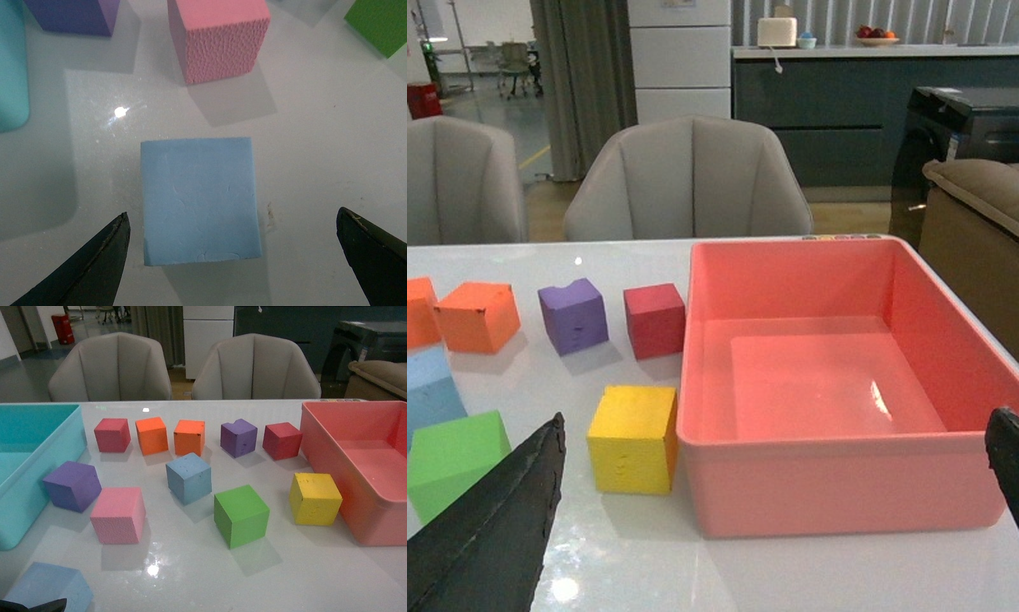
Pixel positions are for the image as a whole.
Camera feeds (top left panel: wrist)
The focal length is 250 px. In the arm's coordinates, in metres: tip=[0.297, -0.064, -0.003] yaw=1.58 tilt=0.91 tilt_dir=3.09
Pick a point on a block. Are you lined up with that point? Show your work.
Block: pixel (200, 198)
Going straight down, the gripper lands at: (217, 217)
Error right in the image: about -0.008 m
Error up in the image: about 0.008 m
Image right, in the arm's axes = (cos(yaw), sin(yaw)) = (cos(1.58), sin(1.58)) = (-0.009, 1.000)
Image up, in the arm's axes = (-sin(yaw), cos(yaw)) = (-1.000, -0.009)
Move = error right * image right + error up * image up = -0.008 * (-0.009, 1.000) + 0.008 * (-1.000, -0.009) = (-0.008, -0.008) m
Goal = tip + move = (0.297, -0.064) + (-0.008, -0.008) = (0.289, -0.072) m
Distance to move = sqrt((-0.008)^2 + (-0.008)^2) = 0.011 m
Lined up (within 0.02 m)? 0.011 < 0.02, so yes
